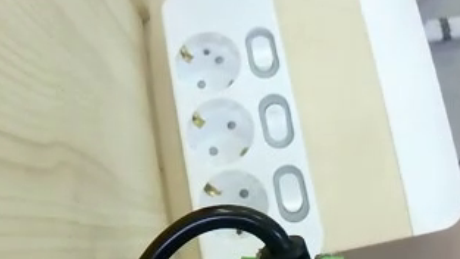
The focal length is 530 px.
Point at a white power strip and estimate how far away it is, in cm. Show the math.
Location: (232, 91)
Edge pixels: (181, 135), (296, 110)
Apparent span = √((296 - 181)² + (135 - 110)²) = 118 px
Real span ≈ 6.7 cm
Distance from the camera = focal length × real span / apparent span = 530 × 6.7 / 118 = 30.1 cm
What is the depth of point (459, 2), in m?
1.38
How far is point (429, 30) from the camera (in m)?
1.32
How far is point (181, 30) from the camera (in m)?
0.31
